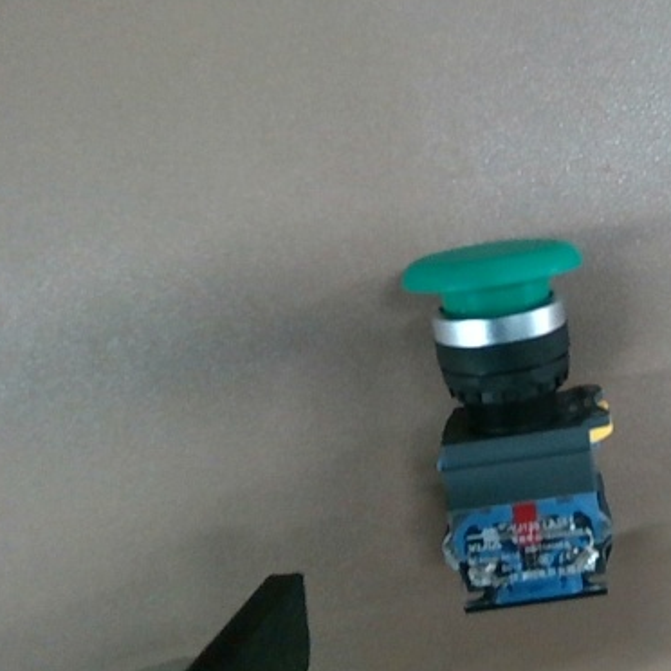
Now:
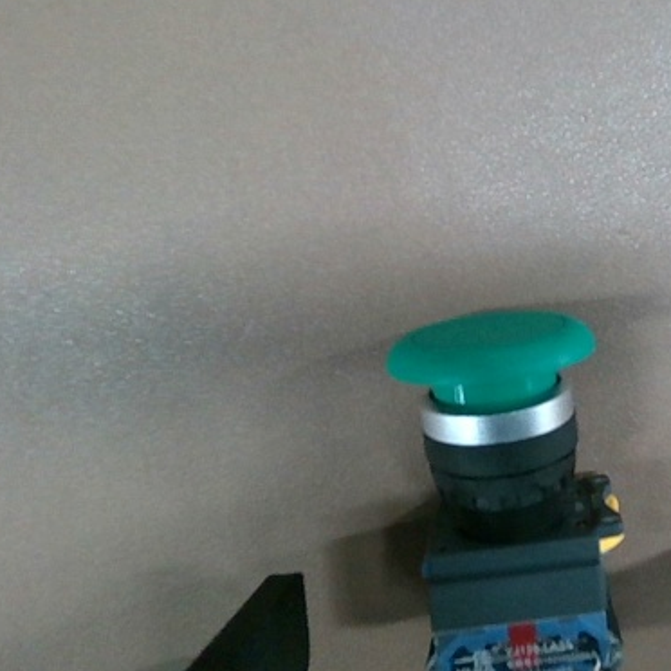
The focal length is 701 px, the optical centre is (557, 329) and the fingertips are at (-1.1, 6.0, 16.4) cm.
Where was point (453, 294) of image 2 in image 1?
[459, 229]
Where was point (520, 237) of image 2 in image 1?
[516, 176]
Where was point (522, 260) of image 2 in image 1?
[518, 196]
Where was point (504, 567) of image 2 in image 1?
[507, 454]
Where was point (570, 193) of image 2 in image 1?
[561, 135]
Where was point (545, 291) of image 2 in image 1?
[540, 223]
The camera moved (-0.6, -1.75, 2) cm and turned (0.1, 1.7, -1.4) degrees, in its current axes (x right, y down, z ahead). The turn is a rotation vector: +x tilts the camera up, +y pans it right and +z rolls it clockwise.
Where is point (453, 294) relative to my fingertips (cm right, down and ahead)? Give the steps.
Match in image 1: (459, 229)
Lens distortion: small
Corrected for the turn = (459, 229) rotated by (-0.1, -1.7, 1.4) degrees = (440, 227)
Shift in y = 227 − 294 = -67 px
Pixels from centre = 227 − 329 = -102 px
Depth = (focal length × move down − pixels from centre × move ahead) / shift = (701 × (-1.75) − (-102) × 2) / (-67) = (-1226.75 − (-204)) / (-67) = -1022.75 / (-67) = 15.3 cm
Right of the camera = (x − centre x) × depth / focal length = (453 − 557) × 15.3 / 701 = -2.3 cm
Down from the camera = (y − centre y) × depth / focal length = (294 − 329) × 15.3 / 701 = -0.8 cm
Offset = (right, down, depth) − fingertips = (-2.3, -0.8, 15.3) − (-1.1, 6.0, 16.4) = (-1.2, -6.8, -1.1) cm
Between the fingers? no
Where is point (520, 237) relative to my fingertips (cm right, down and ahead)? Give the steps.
Match in image 1: (516, 176)
Lens distortion: small
Corrected for the turn = (516, 176) rotated by (-0.1, -1.7, 1.4) degrees = (499, 176)
Shift in y = 176 − 237 = -61 px
Pixels from centre = 176 − 329 = -153 px
Depth = (focal length × move down − pixels from centre × move ahead) / shift = (701 × (-1.75) − (-153) × 2) / (-61) = (-1226.75 − (-306)) / (-61) = -920.75 / (-61) = 15.1 cm
Right of the camera = (x − centre x) × depth / focal length = (520 − 557) × 15.1 / 701 = -0.8 cm
Down from the camera = (y − centre y) × depth / focal length = (237 − 329) × 15.1 / 701 = -2.0 cm
Offset = (right, down, depth) − fingertips = (-0.8, -2.0, 15.1) − (-1.1, 6.0, 16.4) = (0.3, -8.0, -1.3) cm
Between the fingers? no
